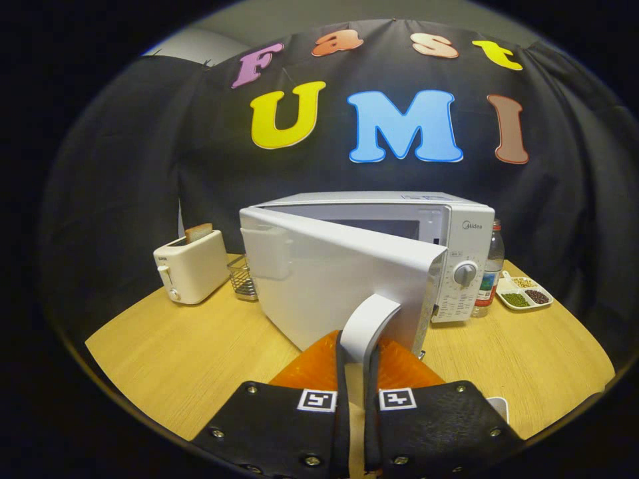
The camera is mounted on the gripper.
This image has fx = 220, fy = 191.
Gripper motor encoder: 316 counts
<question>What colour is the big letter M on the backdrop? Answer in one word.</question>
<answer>Blue</answer>
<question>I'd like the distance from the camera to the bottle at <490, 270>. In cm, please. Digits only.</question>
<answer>29.3</answer>
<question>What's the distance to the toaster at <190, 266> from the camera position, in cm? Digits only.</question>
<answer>46.1</answer>
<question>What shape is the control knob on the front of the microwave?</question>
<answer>Round, like a disc</answer>
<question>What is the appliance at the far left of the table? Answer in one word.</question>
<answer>Toaster</answer>
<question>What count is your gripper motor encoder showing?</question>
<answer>My gripper motor encoder is showing 316 counts.</answer>
